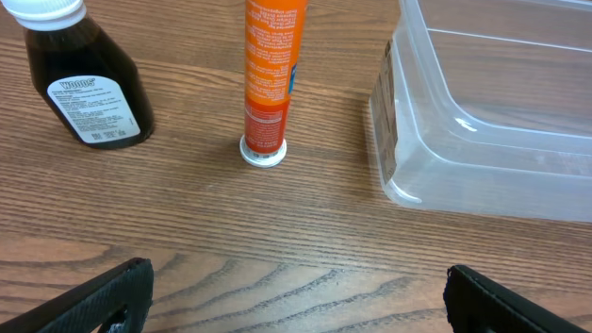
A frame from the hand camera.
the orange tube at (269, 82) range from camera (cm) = 15.5
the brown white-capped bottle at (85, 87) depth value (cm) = 16.4
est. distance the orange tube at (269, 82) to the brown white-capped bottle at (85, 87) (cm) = 10.0
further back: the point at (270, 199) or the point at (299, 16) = point at (270, 199)
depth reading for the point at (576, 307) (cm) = 19.8
